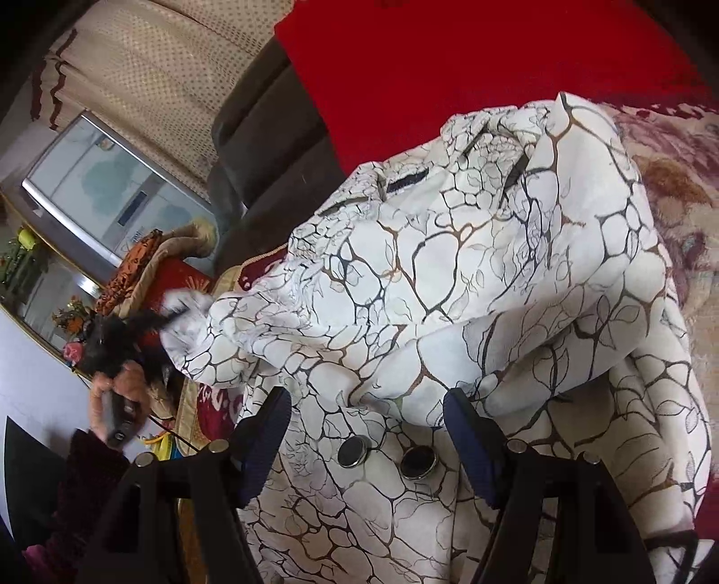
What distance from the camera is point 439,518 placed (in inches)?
4.61

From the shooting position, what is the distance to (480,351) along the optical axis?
11.5 centimetres

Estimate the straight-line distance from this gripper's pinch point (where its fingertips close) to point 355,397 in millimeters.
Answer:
33

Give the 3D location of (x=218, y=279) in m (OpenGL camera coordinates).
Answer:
(-0.450, 0.111, -0.764)

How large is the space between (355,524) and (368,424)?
0.248ft

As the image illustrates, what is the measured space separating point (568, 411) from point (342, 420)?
154 millimetres

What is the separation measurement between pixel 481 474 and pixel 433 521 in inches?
3.19

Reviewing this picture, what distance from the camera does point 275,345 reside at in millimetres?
219

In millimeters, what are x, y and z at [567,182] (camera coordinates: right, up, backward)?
(108, 71, -105)

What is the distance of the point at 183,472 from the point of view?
0.199ft

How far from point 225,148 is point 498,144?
82.9 cm

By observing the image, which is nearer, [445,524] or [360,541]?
[445,524]

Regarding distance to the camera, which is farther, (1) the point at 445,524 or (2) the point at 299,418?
(2) the point at 299,418

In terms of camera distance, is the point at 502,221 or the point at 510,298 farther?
the point at 502,221

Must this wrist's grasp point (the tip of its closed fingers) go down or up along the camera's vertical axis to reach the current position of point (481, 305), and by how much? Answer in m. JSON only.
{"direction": "up", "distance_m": 0.043}

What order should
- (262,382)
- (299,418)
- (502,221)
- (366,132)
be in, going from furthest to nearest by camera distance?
(366,132) → (262,382) → (299,418) → (502,221)

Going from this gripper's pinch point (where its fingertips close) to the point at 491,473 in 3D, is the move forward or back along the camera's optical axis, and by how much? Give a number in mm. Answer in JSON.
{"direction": "back", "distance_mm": 65}

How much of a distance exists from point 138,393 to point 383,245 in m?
0.311

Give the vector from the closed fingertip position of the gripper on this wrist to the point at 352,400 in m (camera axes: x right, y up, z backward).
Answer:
(-0.008, -0.014, -0.031)

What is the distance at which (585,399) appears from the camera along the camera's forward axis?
0.095 m

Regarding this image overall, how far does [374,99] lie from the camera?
1.212 ft

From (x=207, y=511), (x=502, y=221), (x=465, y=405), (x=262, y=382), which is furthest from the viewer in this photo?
(x=262, y=382)

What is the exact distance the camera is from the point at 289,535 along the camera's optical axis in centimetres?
16.6

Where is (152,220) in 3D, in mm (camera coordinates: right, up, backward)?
(-910, 409, -882)

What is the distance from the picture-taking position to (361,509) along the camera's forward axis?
15.3cm

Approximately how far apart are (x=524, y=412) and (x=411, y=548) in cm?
10.4

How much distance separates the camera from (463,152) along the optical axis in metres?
0.237
